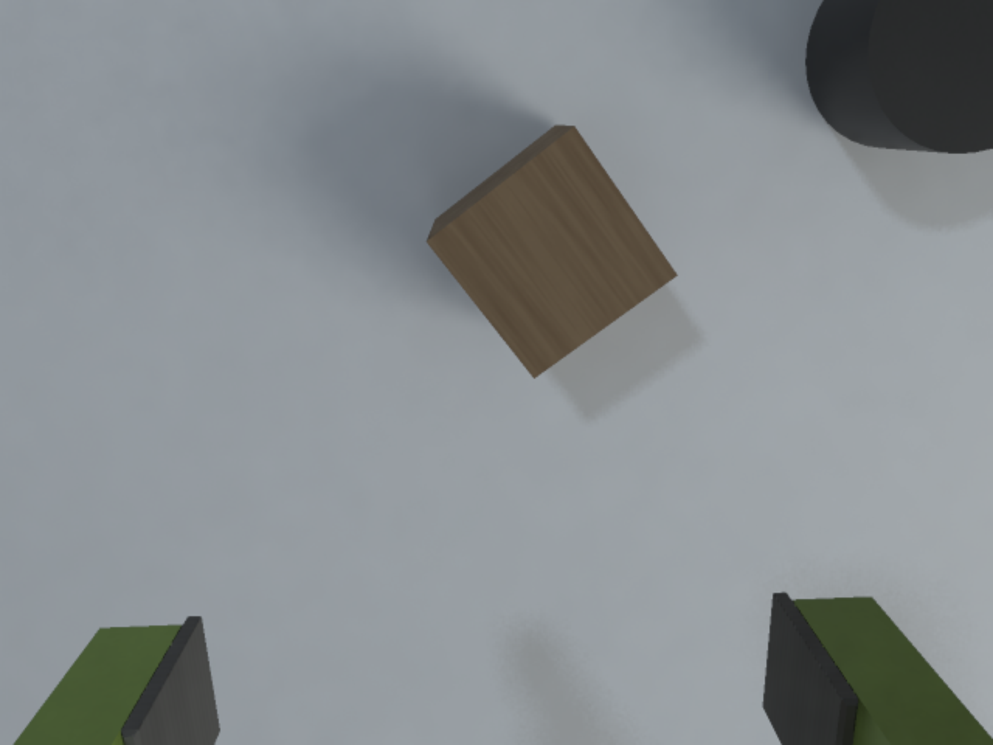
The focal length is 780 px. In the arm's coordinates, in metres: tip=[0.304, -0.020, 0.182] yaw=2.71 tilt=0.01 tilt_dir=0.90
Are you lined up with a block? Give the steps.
Block: at (550, 249)
Where the gripper would land: (482, 375)
Error right in the image ~ 0.014 m
Error up in the image ~ 0.037 m
Image right, in the arm's axes = (cos(yaw), sin(yaw)) = (cos(2.71), sin(2.71)) = (-0.908, 0.418)
Image up, in the arm's axes = (-sin(yaw), cos(yaw)) = (-0.418, -0.908)
Move = error right * image right + error up * image up = 0.014 * (-0.908, 0.418) + 0.037 * (-0.418, -0.908) = (-0.028, -0.028) m
Goal = tip + move = (0.304, -0.020) + (-0.028, -0.028) = (0.276, -0.048) m
Length of the move = sqrt((-0.028)**2 + (-0.028)**2) = 0.040 m
Lined up (within 0.02 m)? 0.040 >= 0.02, so no
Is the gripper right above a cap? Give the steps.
Cap: at (905, 73)
Where the gripper would land: (482, 375)
Error right in the image ~ 0.084 m
Error up in the image ~ 0.068 m
Image right, in the arm's axes = (cos(yaw), sin(yaw)) = (cos(2.71), sin(2.71)) = (-0.908, 0.418)
Image up, in the arm's axes = (-sin(yaw), cos(yaw)) = (-0.418, -0.908)
Move = error right * image right + error up * image up = 0.084 * (-0.908, 0.418) + 0.068 * (-0.418, -0.908) = (-0.105, -0.027) m
Goal = tip + move = (0.304, -0.020) + (-0.105, -0.027) = (0.199, -0.047) m
Length of the move = sqrt((-0.105)**2 + (-0.027)**2) = 0.108 m
Lined up (within 0.02 m)? 0.108 >= 0.02, so no
